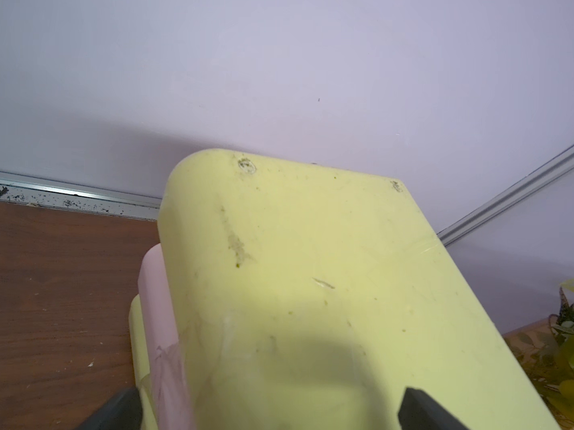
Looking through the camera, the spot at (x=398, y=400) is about eleven centimetres away.
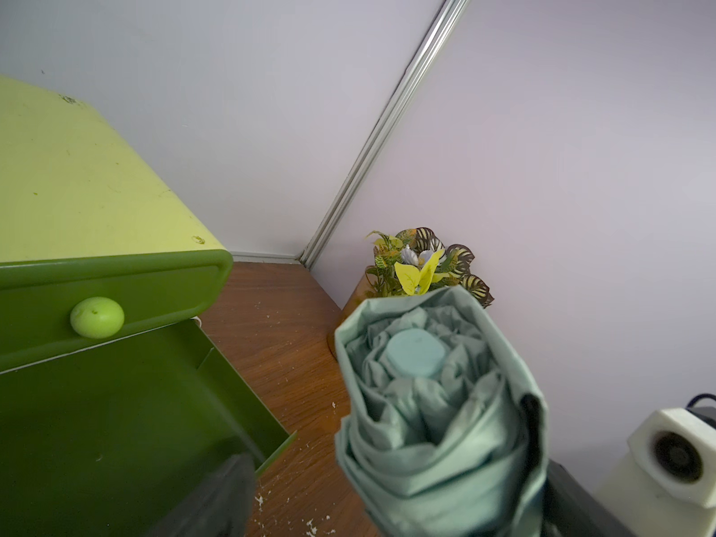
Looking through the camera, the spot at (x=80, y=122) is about twenty-seven centimetres away.
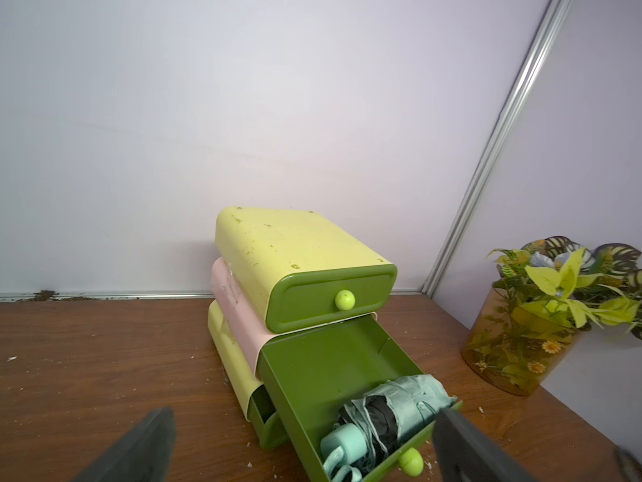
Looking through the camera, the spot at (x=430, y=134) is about seventy-one centimetres away.
